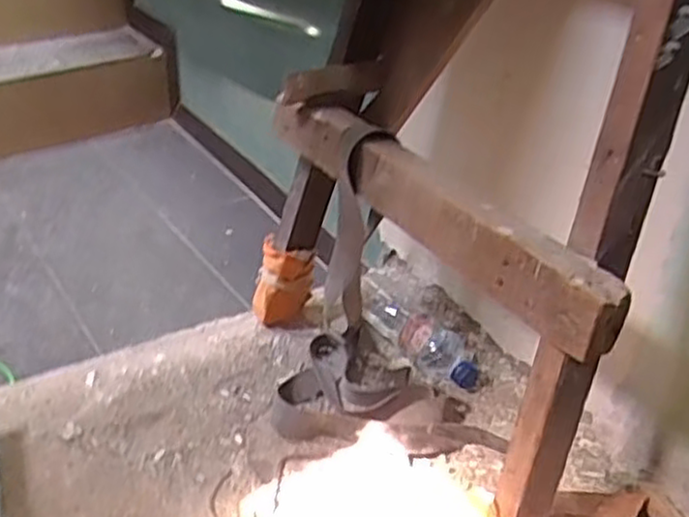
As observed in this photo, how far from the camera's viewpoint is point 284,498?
803 millimetres

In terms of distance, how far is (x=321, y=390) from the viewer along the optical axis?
93.5cm

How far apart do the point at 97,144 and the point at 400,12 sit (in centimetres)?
122.5

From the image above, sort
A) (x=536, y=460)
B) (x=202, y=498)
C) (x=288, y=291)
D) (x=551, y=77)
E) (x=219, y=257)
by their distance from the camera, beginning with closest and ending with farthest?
(x=536, y=460), (x=202, y=498), (x=551, y=77), (x=288, y=291), (x=219, y=257)

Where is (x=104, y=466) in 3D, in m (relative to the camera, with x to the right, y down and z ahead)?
(-0.274, 0.238, 0.834)

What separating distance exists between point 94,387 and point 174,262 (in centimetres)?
53.6

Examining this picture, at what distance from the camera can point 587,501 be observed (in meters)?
0.777

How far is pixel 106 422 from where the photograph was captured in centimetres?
88.1

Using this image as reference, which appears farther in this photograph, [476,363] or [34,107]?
[34,107]

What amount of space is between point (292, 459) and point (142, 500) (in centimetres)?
17.2

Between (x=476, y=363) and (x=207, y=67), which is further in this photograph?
(x=207, y=67)

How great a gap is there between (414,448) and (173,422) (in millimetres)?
293

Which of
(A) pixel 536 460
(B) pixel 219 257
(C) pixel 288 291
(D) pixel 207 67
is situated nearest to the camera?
(A) pixel 536 460

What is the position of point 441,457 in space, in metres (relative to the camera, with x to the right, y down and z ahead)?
(0.111, 0.228, 0.857)

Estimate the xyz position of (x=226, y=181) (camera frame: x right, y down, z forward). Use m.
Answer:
(-0.280, -0.183, 1.751)

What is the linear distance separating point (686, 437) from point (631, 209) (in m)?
0.351

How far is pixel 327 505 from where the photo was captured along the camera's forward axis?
0.801 m

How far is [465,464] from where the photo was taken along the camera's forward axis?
0.863m

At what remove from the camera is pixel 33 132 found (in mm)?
1824

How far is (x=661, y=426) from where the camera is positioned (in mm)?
823

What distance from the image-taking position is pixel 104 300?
1344 mm

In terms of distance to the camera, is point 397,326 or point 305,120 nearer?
point 305,120

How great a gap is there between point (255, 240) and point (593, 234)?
1.046m
